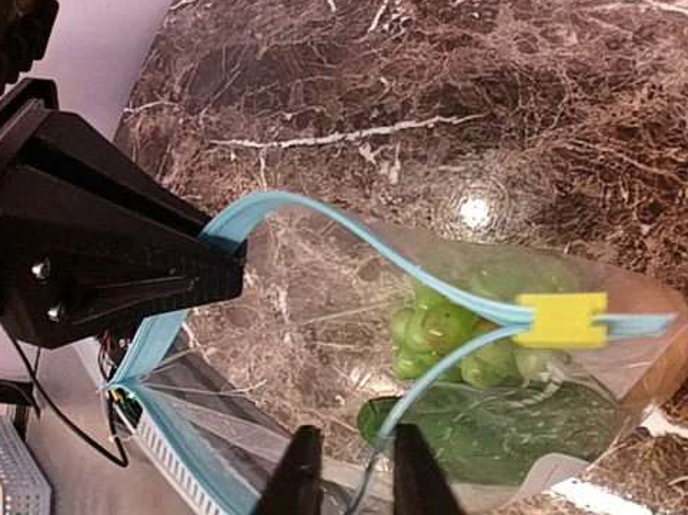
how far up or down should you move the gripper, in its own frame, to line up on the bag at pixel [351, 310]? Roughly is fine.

It's 11 centimeters down in the gripper's frame.

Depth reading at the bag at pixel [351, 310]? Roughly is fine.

31 centimeters, roughly.

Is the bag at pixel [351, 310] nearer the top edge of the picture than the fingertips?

Yes.

